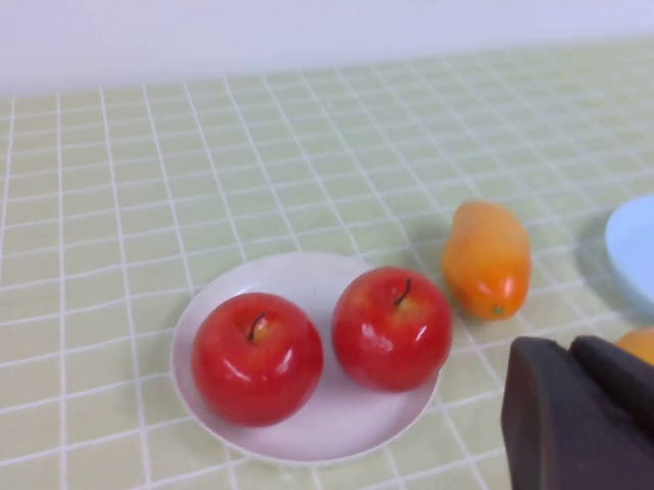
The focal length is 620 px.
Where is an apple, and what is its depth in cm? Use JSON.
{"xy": [258, 346], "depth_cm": 35.6}
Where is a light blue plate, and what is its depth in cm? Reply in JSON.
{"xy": [629, 227], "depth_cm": 55.1}
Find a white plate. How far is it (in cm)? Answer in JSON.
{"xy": [345, 421], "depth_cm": 40.0}
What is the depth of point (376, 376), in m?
0.380
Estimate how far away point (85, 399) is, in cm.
41.3
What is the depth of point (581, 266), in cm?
51.4
